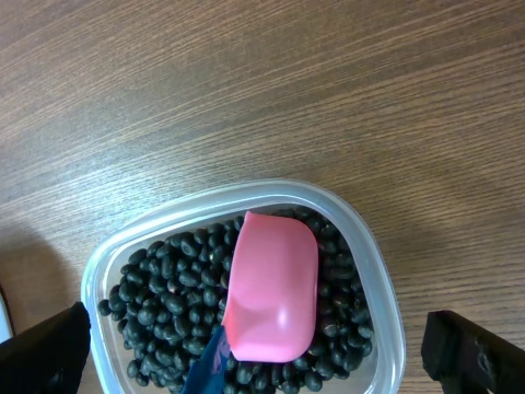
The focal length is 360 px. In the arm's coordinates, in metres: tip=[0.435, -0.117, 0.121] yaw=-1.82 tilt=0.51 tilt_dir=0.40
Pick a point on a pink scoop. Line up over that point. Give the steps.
Pink scoop: pixel (269, 319)
Where the gripper would land: (315, 264)
Gap right in the image ≈ -0.016 m
Gap up in the image ≈ -0.021 m
Image right, in the arm's axes = (cos(yaw), sin(yaw)) = (cos(-1.82), sin(-1.82)) = (-0.247, -0.969)
Image up, in the arm's axes = (-sin(yaw), cos(yaw)) = (0.969, -0.247)
Move = gap right × image right + gap up × image up = -0.016 × (-0.247, -0.969) + (-0.021) × (0.969, -0.247) = (-0.016, 0.021) m
Target = tip + move = (0.435, -0.117) + (-0.016, 0.021) = (0.419, -0.096) m
Distance to move = √((-0.016)² + 0.021²) = 0.026 m
Lined up already (within 0.02 m)? 0.026 ≥ 0.02, so no
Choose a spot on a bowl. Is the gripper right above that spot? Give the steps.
Bowl: pixel (213, 206)
Where the gripper would land: (315, 264)
Gap right in the image ≈ -0.048 m
Gap up in the image ≈ 0.027 m
Image right, in the arm's axes = (cos(yaw), sin(yaw)) = (cos(-1.82), sin(-1.82)) = (-0.247, -0.969)
Image up, in the arm's axes = (-sin(yaw), cos(yaw)) = (0.969, -0.247)
Move = gap right × image right + gap up × image up = -0.048 × (-0.247, -0.969) + 0.027 × (0.969, -0.247) = (0.038, 0.040) m
Target = tip + move = (0.435, -0.117) + (0.038, 0.040) = (0.473, -0.077) m
Distance to move = √(0.038² + 0.040²) = 0.055 m
Lined up (within 0.02 m)? 0.055 ≥ 0.02, so no
